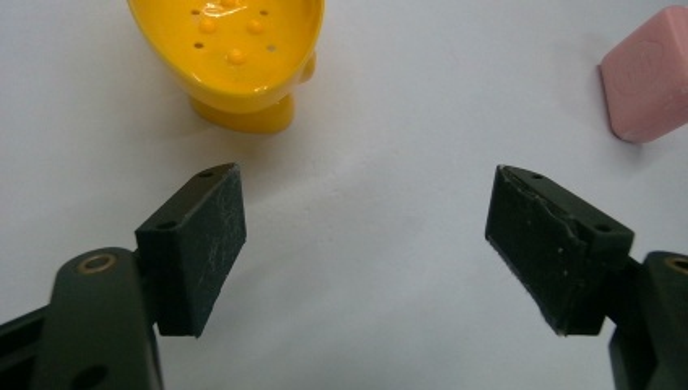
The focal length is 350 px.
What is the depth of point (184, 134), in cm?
16.1
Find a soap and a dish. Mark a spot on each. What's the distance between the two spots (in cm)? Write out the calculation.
Soap: at (648, 77), depth ≈ 21.9 cm
Dish: at (236, 56), depth ≈ 15.5 cm
Difference across the image ≈ 23.8 cm
Depth difference = 21.9 - 15.5 = 6.4 cm
Total distance = √(difference across the image² + depth difference²) = √(23.8² + 6.4²) = 24.6 cm
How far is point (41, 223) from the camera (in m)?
0.132
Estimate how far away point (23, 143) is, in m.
0.143
